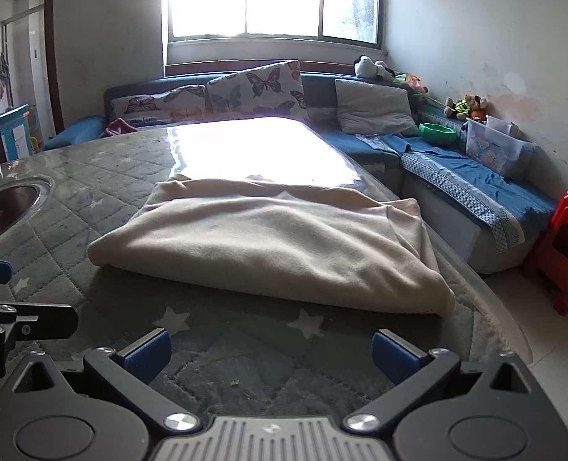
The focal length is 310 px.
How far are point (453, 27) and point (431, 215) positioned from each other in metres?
1.636

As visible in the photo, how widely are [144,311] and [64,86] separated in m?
2.277

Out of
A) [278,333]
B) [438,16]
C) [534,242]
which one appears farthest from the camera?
[438,16]

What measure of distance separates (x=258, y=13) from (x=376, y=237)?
2956mm

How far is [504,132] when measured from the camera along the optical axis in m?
1.427

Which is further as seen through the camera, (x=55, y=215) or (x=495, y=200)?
(x=495, y=200)

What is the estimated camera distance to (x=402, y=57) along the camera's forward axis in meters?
2.479

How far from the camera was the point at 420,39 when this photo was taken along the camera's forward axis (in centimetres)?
218.2

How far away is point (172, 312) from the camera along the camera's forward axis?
20.5 centimetres

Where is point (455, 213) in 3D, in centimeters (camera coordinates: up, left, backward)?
(9.7, -82.6, -133.5)

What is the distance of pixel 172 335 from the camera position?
0.189 metres

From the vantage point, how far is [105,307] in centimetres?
19.6

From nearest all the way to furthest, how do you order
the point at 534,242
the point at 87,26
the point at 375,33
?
1. the point at 534,242
2. the point at 87,26
3. the point at 375,33

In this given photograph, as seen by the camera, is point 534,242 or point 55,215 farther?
point 534,242

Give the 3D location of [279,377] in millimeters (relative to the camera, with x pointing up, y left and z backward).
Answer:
(-87, 2, -169)

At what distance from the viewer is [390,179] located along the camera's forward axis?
170.0 centimetres

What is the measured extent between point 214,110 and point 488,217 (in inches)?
64.27

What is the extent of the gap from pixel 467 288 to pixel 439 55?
259.3 cm

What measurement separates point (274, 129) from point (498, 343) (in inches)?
21.67

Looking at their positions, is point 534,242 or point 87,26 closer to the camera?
point 534,242

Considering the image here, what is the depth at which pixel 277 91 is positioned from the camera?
6.132 feet

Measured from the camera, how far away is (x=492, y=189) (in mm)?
1286

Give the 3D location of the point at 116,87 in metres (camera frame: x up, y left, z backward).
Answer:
(0.976, 1.090, -1.689)
